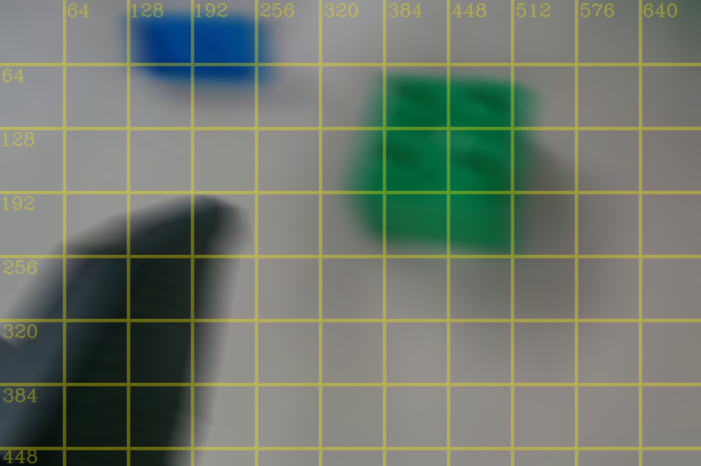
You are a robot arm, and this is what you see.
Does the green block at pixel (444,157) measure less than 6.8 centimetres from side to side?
yes
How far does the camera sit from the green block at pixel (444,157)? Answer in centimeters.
14.0 centimetres
